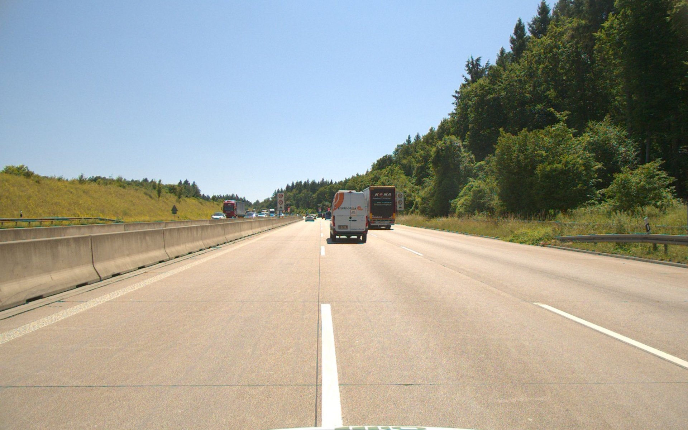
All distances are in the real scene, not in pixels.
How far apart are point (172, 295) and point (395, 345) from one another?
18.2 feet

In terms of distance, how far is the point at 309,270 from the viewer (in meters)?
15.5

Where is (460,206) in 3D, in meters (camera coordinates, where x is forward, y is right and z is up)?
(63.87, 12.21, 0.57)

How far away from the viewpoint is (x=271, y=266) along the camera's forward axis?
16.7m

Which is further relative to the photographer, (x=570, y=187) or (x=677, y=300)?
(x=570, y=187)

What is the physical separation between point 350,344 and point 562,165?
34.7 metres

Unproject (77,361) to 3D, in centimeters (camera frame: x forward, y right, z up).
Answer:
(589, -277, -146)

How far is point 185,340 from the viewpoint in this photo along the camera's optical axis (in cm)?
696

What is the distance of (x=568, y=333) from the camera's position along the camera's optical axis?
295 inches

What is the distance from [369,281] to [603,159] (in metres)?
42.3

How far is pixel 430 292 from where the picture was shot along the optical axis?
11.2 meters

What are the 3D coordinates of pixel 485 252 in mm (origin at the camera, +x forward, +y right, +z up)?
(22979, 5373, -1541)

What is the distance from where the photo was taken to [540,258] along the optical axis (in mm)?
19579

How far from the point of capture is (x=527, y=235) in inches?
1242

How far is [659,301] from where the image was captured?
33.1 ft

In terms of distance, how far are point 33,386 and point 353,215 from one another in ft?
80.8

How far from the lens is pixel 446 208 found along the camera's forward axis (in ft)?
234

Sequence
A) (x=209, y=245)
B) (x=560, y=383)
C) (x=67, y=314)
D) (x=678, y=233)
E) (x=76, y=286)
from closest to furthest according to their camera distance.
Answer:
(x=560, y=383) < (x=67, y=314) < (x=76, y=286) < (x=678, y=233) < (x=209, y=245)

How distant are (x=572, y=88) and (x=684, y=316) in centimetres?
6784

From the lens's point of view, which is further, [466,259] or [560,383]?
[466,259]

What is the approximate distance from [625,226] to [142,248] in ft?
59.7

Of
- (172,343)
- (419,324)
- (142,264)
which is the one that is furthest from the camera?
(142,264)

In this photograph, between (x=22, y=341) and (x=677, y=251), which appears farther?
(x=677, y=251)
